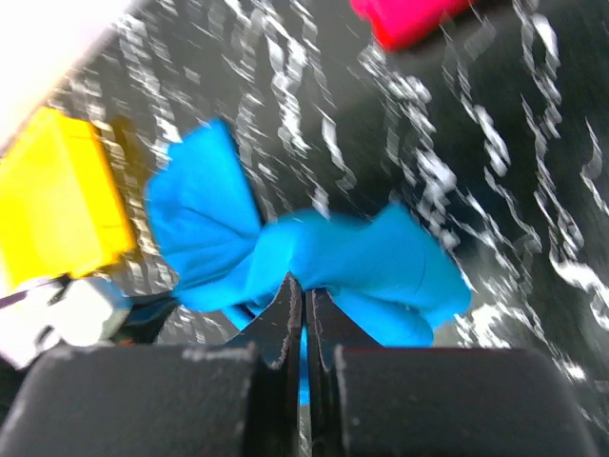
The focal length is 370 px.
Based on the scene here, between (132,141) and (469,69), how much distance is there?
473 mm

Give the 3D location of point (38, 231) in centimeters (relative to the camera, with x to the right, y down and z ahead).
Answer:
(-56.3, -0.2, 76.9)

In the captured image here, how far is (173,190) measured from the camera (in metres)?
0.520

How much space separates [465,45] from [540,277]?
206 mm

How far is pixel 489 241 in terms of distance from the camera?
328 mm

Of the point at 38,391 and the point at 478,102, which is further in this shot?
the point at 478,102

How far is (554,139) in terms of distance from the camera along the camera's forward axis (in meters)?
0.291

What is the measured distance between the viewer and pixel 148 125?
53.7cm

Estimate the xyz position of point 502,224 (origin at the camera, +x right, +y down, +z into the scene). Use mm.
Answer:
(168, -7, 320)

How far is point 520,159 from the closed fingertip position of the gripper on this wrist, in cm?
24.9

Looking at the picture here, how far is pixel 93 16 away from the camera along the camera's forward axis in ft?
1.646

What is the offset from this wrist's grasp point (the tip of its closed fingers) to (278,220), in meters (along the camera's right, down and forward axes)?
(-0.034, -0.034, 0.294)

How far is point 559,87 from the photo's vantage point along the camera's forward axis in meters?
0.283

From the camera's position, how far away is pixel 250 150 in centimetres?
44.8

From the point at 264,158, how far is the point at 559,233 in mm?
305

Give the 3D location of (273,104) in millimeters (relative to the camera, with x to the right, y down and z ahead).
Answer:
(-39, -145, 421)

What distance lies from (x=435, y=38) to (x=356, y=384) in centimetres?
35.9

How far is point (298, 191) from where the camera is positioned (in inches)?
16.64

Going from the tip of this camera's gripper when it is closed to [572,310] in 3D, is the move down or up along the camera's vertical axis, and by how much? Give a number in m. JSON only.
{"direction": "down", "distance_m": 0.045}

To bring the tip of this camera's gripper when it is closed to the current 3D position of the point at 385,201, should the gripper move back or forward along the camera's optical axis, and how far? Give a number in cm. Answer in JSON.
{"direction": "forward", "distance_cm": 22.2}

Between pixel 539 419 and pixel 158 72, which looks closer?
pixel 539 419

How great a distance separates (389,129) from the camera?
0.357 meters

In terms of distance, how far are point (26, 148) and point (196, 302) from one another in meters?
0.442

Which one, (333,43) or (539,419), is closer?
(539,419)

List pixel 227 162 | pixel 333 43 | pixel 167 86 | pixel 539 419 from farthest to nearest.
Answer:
pixel 167 86 > pixel 227 162 > pixel 333 43 > pixel 539 419

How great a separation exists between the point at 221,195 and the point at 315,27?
0.224 m

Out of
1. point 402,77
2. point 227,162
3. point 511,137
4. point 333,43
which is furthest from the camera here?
point 227,162
